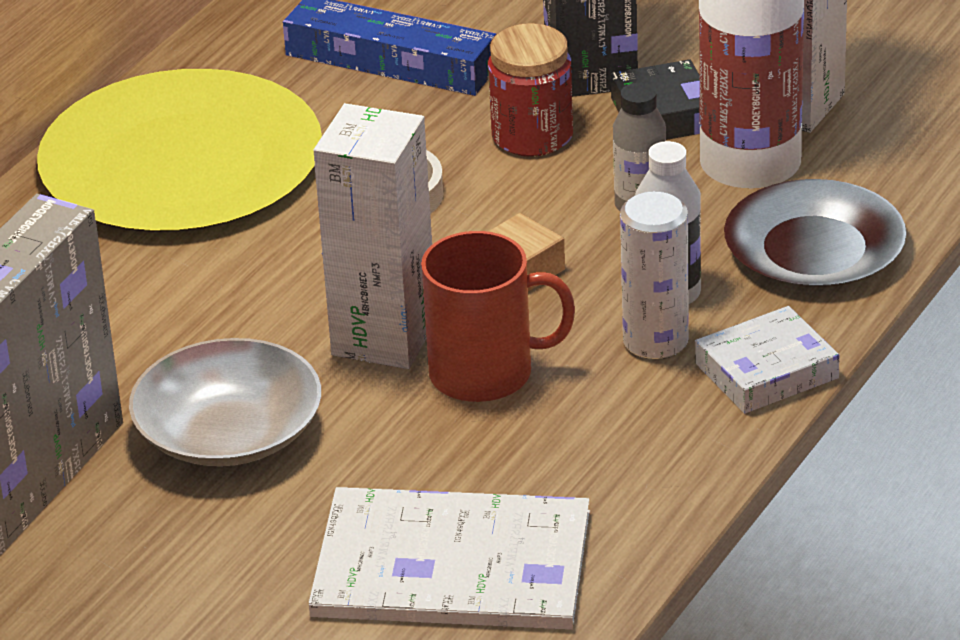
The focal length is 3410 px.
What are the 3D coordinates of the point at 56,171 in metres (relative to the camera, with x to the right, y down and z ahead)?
(-0.370, -0.130, 2.972)

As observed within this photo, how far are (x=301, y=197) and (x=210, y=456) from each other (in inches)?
15.58

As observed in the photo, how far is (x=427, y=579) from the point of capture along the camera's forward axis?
2.528 m

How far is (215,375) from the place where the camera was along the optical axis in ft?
8.973

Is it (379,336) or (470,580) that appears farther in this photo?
(379,336)

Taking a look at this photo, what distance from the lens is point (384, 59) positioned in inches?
121.44

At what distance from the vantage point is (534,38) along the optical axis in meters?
2.955

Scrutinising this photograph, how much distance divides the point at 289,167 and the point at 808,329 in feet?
1.670

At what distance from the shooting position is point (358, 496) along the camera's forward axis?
2.608 m

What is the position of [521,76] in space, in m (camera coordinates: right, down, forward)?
(0.036, -0.210, 2.932)

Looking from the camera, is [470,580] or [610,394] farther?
[610,394]

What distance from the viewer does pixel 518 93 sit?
2940 mm

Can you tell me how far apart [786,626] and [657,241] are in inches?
34.94

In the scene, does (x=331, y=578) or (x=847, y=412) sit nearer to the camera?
(x=331, y=578)

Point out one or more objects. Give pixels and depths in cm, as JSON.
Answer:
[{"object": "book", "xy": [451, 558], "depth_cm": 254.6}, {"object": "box", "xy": [389, 44], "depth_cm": 307.2}]

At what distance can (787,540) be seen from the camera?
11.692 feet

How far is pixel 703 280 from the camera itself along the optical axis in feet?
9.285

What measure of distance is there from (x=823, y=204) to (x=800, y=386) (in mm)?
247
